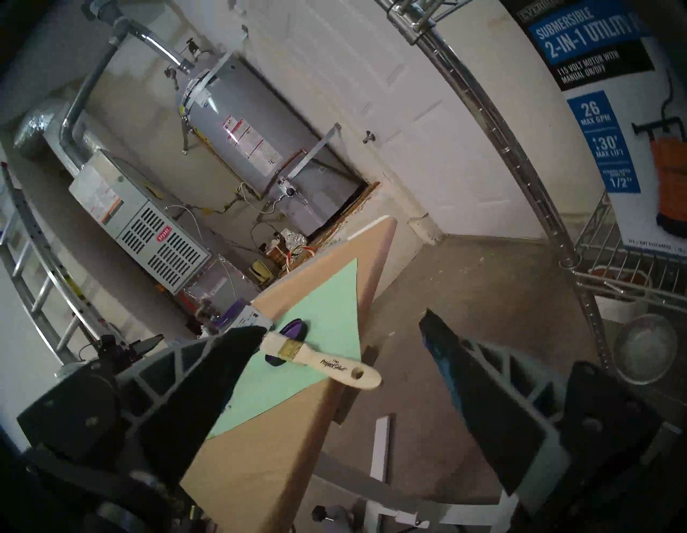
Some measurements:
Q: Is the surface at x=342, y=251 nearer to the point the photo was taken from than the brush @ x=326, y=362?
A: No.
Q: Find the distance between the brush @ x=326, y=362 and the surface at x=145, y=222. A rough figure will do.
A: 175 centimetres.
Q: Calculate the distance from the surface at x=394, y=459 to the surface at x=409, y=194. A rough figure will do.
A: 148 centimetres.
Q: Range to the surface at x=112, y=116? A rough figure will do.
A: 192 centimetres.
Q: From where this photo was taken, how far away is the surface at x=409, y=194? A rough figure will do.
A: 174 centimetres.
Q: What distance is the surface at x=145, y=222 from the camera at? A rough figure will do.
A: 148 centimetres.
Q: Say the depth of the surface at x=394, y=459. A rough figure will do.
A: 89 centimetres.
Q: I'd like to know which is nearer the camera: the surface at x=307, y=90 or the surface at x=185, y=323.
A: The surface at x=307, y=90.
